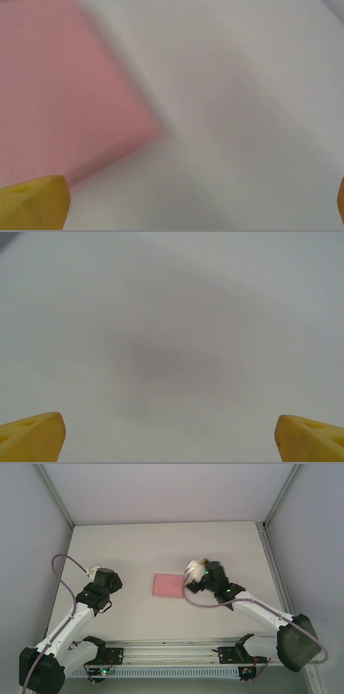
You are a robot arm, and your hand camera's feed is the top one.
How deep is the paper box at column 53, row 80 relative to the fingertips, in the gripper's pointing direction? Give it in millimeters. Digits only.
136

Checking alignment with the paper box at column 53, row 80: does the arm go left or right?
left

